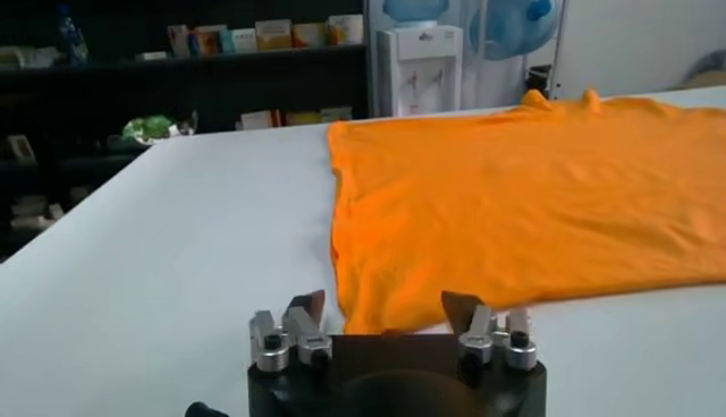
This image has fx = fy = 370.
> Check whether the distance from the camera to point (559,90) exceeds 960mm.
Yes.
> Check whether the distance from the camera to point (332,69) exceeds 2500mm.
No.
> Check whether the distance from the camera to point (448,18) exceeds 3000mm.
No.
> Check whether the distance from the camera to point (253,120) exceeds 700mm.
Yes.
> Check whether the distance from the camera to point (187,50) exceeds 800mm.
Yes.
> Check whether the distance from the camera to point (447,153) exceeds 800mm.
No.
